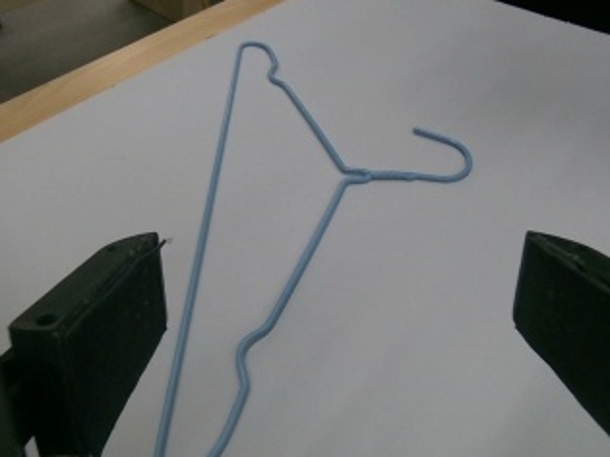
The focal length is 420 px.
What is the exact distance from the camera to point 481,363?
0.755ft

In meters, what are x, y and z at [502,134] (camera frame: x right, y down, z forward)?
(0.162, -0.077, 0.347)

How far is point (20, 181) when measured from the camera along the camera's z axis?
1.057ft

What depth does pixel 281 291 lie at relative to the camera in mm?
259

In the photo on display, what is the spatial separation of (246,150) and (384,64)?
6.86 inches

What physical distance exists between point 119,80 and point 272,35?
0.169 meters

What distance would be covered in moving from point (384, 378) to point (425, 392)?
2.2 centimetres

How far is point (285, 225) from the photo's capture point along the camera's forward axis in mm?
292

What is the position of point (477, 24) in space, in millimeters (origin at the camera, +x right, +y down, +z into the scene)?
(187, -222, 458)

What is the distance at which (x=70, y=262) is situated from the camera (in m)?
0.275

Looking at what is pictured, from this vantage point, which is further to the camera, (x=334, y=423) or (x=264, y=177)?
(x=264, y=177)

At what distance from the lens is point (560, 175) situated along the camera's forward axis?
1.039 ft

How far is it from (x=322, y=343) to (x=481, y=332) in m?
0.091

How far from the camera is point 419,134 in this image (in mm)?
348

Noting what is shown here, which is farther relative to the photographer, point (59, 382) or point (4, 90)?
point (4, 90)

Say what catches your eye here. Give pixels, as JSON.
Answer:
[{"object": "hanger", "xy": [310, 248]}]

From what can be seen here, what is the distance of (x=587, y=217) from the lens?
0.956 ft

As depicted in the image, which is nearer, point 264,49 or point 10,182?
point 10,182
